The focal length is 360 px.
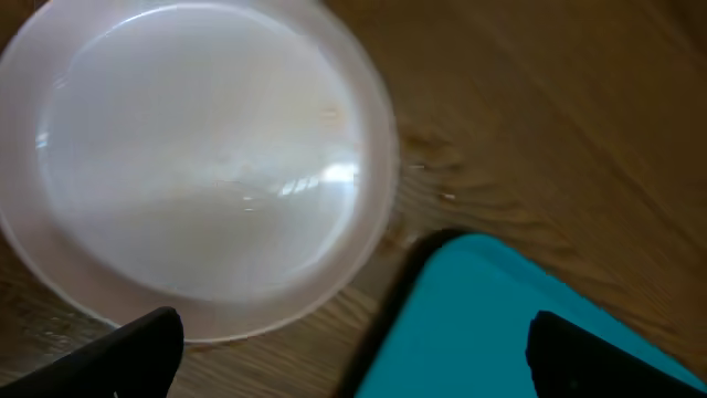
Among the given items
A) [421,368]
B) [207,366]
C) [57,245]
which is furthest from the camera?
[421,368]

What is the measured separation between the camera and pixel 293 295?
0.693 ft

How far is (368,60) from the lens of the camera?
236mm

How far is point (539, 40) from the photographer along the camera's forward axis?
289mm

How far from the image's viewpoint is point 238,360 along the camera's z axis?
0.22 metres

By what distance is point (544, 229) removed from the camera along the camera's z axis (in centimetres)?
30.6

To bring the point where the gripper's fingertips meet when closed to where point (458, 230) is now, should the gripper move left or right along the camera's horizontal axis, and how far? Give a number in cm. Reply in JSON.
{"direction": "right", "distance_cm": 8.0}

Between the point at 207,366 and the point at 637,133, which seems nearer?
the point at 207,366

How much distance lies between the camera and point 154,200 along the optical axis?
0.632ft

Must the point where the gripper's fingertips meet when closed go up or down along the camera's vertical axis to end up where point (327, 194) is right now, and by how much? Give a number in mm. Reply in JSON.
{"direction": "up", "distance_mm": 37}

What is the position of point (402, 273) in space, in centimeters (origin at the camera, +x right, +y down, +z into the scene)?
(3.4, 5.3, 25.7)

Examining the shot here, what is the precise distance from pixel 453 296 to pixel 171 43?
0.25 m

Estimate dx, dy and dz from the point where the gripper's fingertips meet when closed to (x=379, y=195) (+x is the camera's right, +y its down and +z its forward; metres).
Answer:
(0.016, -0.037, 0.124)

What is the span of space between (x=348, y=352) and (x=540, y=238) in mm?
188

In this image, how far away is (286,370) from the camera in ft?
0.76

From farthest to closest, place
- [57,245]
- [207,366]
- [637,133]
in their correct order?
[637,133] > [207,366] > [57,245]

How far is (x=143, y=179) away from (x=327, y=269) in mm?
113

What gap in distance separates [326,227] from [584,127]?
0.25 meters

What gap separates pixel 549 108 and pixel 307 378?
11.09 inches

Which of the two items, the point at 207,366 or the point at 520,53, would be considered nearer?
the point at 207,366

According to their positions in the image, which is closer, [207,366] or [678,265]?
[207,366]

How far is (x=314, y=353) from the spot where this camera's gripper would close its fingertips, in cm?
15.9

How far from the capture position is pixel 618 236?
1.129 ft

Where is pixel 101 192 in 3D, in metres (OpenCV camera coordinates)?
(-0.131, -0.004, 0.183)

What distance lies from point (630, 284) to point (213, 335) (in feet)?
1.28

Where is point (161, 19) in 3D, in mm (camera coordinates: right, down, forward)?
(-102, -95, 187)

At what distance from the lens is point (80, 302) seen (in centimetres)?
16.6
